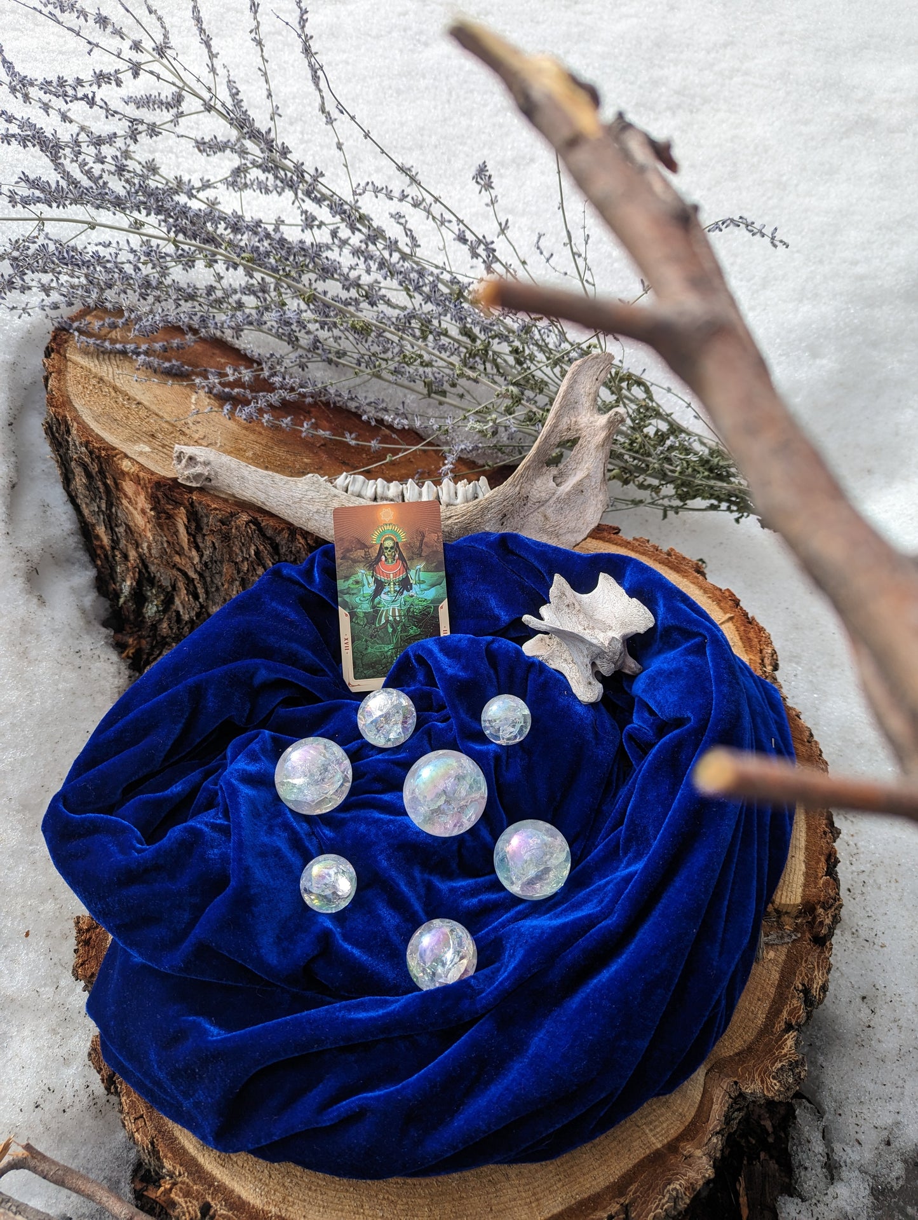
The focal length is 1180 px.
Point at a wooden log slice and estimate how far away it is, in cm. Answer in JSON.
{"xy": [166, 520], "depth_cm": 80.8}
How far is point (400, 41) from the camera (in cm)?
106.7
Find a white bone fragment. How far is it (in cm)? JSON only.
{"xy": [499, 510], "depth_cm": 81.1}
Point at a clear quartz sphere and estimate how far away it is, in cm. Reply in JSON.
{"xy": [532, 859], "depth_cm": 62.2}
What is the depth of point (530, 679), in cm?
71.5
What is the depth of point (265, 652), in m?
0.75
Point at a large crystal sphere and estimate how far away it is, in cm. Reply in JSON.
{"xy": [445, 793], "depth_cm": 63.8}
